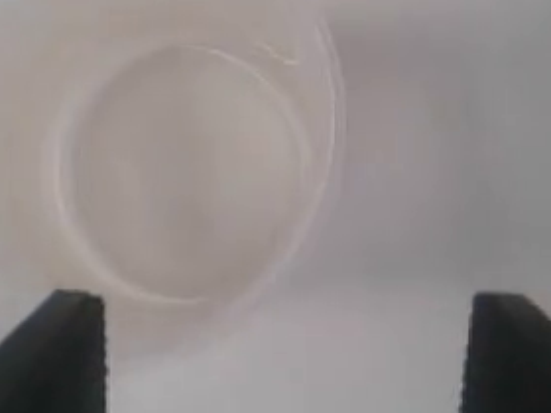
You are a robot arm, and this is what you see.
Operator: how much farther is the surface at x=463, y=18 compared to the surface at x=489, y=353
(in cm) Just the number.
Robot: 22.6
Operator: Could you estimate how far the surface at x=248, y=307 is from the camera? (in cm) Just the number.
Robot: 33.1
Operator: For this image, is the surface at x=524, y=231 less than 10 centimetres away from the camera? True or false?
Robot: False.
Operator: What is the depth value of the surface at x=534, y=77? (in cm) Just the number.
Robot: 33.2
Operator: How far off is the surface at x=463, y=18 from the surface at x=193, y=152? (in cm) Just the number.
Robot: 10.6
